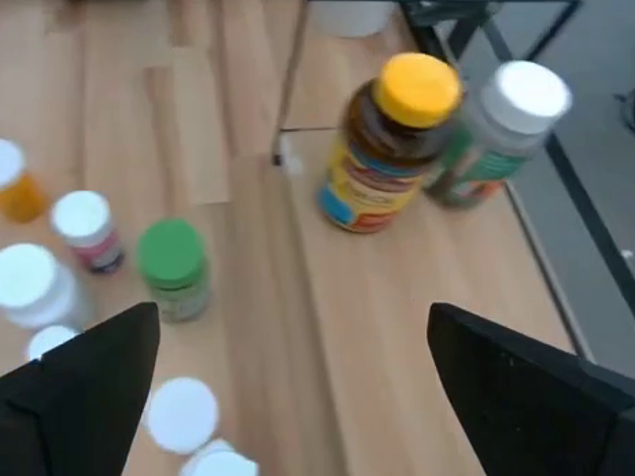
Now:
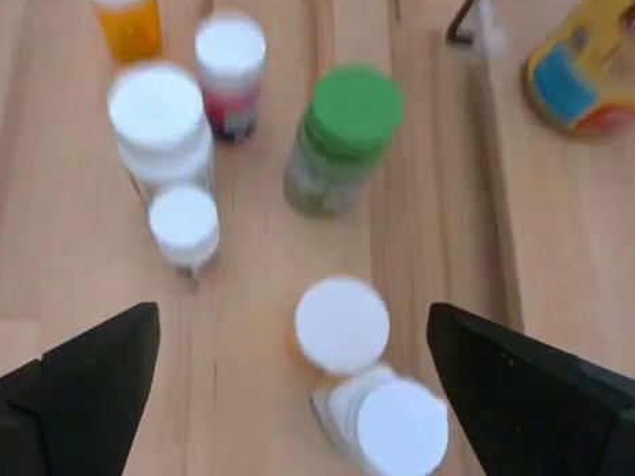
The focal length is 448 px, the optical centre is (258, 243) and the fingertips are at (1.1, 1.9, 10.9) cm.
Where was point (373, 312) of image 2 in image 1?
[205, 400]
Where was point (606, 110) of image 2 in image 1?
[364, 217]
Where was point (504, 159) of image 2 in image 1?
[308, 258]
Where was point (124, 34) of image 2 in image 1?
[12, 200]
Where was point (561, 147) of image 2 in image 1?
[349, 241]
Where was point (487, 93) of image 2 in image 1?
[293, 207]
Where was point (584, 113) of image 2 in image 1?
[352, 220]
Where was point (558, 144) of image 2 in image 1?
[347, 239]
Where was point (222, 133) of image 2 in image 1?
[94, 269]
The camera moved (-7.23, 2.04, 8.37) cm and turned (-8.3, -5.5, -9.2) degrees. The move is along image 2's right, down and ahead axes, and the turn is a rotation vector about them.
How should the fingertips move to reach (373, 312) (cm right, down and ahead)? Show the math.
Match in image 1: (205, 400)
Lens distortion: small
Corrected for the turn = (205, 400) rotated by (8.3, 5.5, 9.2) degrees = (231, 323)
Shift in x = 231 − 373 = -142 px
Pixels from centre = 231 − 258 = -27 px
Depth = (focal length × move right − pixels from centre × move ahead) / shift = (448 × (-7.23) − (-27) × 8.37) / (-142) = (-3239.04 − (-225.99)) / (-142) = -3013.05 / (-142) = 21.2 cm
Right of the camera = (x − centre x) × depth / focal length = (373 − 258) × 21.2 / 448 = 5.4 cm
Down from the camera = (y − centre y) × depth / focal length = (312 − 243) × 21.2 / 448 = 3.3 cm
From the fingertips = (right, down, depth) − fingertips = (5.4, 3.3, 21.2) − (1.1, 1.9, 10.9) = (4.3, 1.4, 10.3) cm
Would the fingertips close on that exact spot? no
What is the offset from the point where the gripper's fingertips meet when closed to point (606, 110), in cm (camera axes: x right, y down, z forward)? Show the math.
Match in image 1: (364, 217)
Lens distortion: small
Corrected for the turn = (364, 217) rotated by (8.3, 5.5, 9.2) degrees = (421, 171)
Shift in x = 421 − 606 = -185 px
Pixels from centre = 421 − 258 = 163 px
Depth = (focal length × move right − pixels from centre × move ahead) / shift = (448 × (-7.23) − 163 × 8.37) / (-185) = (-3239.04 − 1364.31) / (-185) = -4603.35 / (-185) = 24.9 cm
Right of the camera ≈ 19.7 cm
Down from the camera ≈ -7.5 cm
From the fingertips = (right, down, depth) − fingertips = (19.7, -7.5, 24.9) − (1.1, 1.9, 10.9) = (18.6, -9.4, 14.0) cm
Would the fingertips close on that exact spot? no
